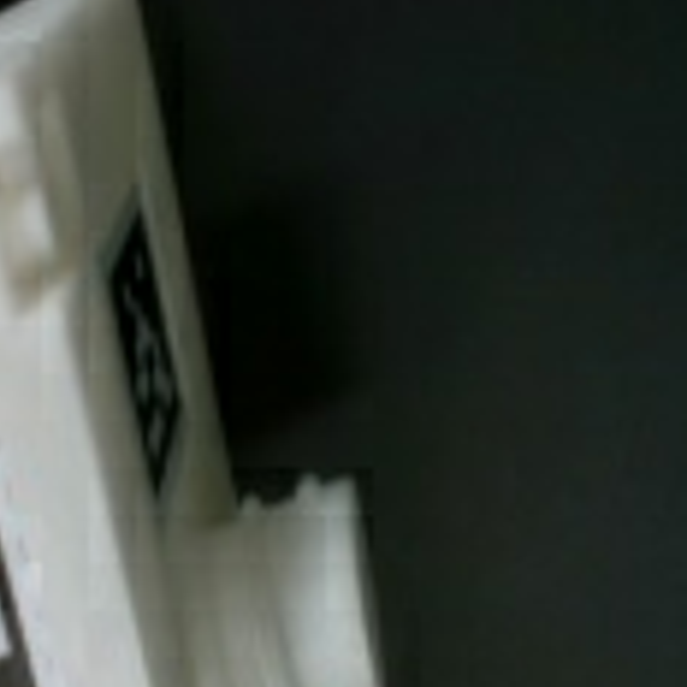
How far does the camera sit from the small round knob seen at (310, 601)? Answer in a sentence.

From where the picture was taken, the small round knob seen at (310, 601) is about 0.138 m away.

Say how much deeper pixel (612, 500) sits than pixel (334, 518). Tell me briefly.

The range offset of pixel (612, 500) beyond pixel (334, 518) is 0.034 m.

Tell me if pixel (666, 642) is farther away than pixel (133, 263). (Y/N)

Y

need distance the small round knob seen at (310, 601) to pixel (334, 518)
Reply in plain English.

Straight-line distance, the small round knob seen at (310, 601) to pixel (334, 518): 0.008 m.

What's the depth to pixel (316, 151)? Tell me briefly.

Pixel (316, 151) sits 0.163 m from the camera.

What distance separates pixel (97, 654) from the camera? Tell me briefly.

Pixel (97, 654) lies at roughly 0.119 m from the camera.

